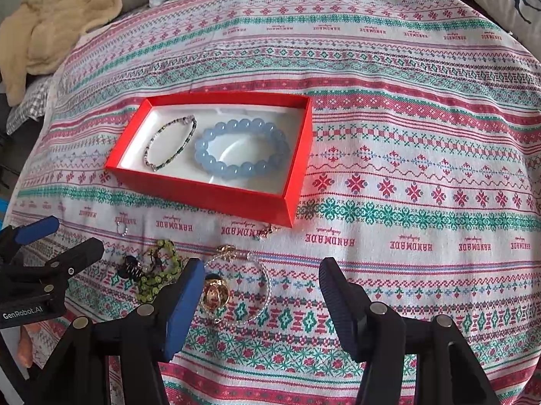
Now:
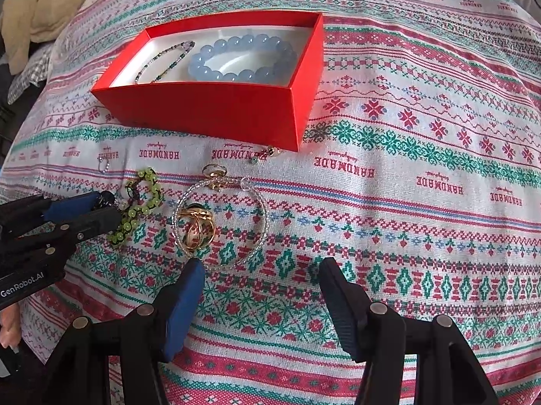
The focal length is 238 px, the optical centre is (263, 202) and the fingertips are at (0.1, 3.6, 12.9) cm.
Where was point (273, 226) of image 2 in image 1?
[274, 290]
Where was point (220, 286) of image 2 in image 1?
[237, 336]
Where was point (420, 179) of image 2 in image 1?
[394, 243]
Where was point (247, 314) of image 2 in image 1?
[258, 356]
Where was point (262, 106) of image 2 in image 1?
[262, 203]
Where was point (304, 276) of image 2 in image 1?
[300, 326]
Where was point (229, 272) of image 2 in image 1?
[243, 326]
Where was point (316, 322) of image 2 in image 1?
[310, 359]
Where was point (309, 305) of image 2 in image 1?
[305, 347]
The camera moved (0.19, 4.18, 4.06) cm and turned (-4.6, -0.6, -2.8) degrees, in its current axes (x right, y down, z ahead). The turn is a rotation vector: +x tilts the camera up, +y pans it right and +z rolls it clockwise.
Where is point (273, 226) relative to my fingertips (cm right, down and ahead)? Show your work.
Same point in image 1: (274, 290)
Lens distortion: too large to triangulate
Depth by eye ≈ 14.8 cm
Right of the camera = (x − centre x) × depth ÷ focal length = (273 − 263) × 14.8 ÷ 238 = 0.6 cm
Down from the camera = (y − centre y) × depth ÷ focal length = (226 − 202) × 14.8 ÷ 238 = 1.5 cm
Offset = (right, down, depth) − fingertips = (0.6, 1.5, 14.8) − (0.1, 3.6, 12.9) = (0.5, -2.1, 1.9) cm
Between the fingers? no
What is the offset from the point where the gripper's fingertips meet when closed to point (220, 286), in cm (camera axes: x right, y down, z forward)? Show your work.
Same point in image 1: (237, 336)
Lens distortion: too large to triangulate
Depth by eye ≈ 13.4 cm
Right of the camera ≈ -2.6 cm
Down from the camera ≈ 5.0 cm
Offset = (right, down, depth) − fingertips = (-2.6, 5.0, 13.4) − (0.1, 3.6, 12.9) = (-2.7, 1.4, 0.5) cm
Between the fingers? maybe
